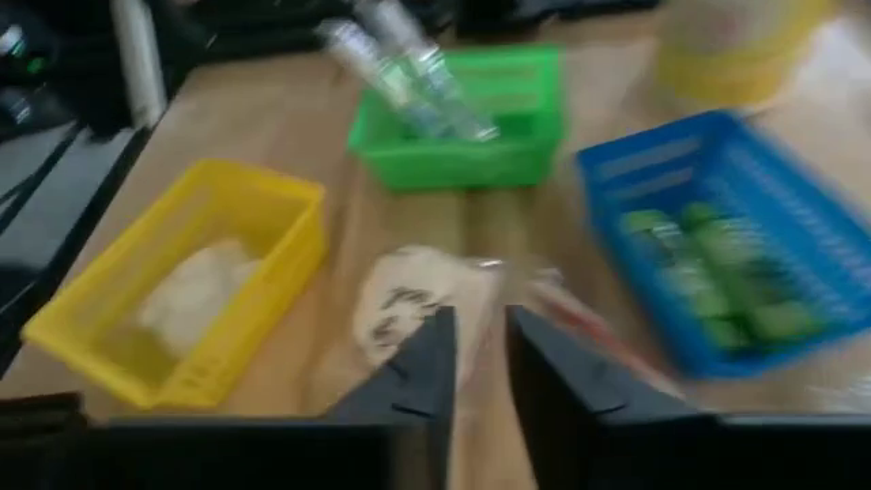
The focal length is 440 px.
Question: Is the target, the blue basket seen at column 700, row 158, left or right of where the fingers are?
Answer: Right.

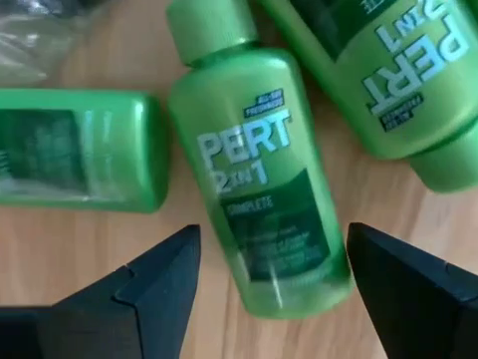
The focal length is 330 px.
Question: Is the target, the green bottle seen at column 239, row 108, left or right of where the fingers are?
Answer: Left.

